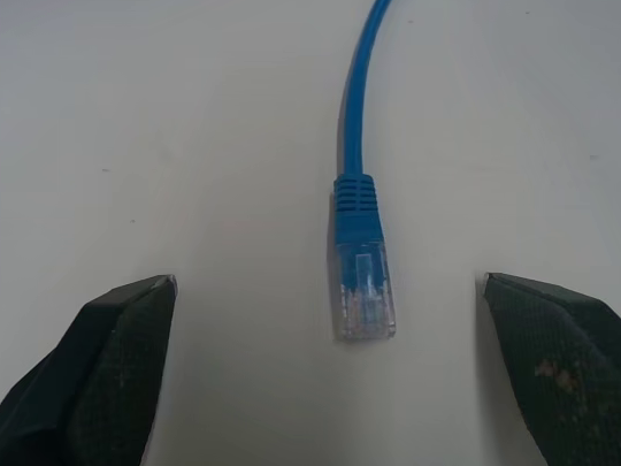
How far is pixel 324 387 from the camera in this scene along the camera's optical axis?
9.3 cm

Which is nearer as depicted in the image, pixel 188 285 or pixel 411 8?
pixel 188 285

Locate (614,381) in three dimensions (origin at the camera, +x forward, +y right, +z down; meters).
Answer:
(0.062, 0.041, 0.020)

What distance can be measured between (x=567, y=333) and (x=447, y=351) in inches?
1.13

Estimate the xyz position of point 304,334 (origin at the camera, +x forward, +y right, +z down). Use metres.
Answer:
(0.098, -0.001, 0.022)

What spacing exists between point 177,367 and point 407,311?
5.1cm

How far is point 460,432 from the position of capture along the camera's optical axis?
0.288 feet

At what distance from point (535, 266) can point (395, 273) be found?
0.032m

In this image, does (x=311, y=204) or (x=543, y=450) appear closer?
(x=543, y=450)

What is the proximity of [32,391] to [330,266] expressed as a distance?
0.064 metres

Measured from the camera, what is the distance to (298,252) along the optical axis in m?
0.108

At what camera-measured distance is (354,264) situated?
96mm

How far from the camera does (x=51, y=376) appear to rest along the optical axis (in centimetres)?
6.0

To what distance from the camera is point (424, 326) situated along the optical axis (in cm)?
9.8

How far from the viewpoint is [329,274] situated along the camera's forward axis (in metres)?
0.105

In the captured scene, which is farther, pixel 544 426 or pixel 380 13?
pixel 380 13

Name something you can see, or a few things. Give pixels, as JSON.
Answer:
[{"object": "clear plug", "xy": [363, 296]}]

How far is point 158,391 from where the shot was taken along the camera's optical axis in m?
0.083
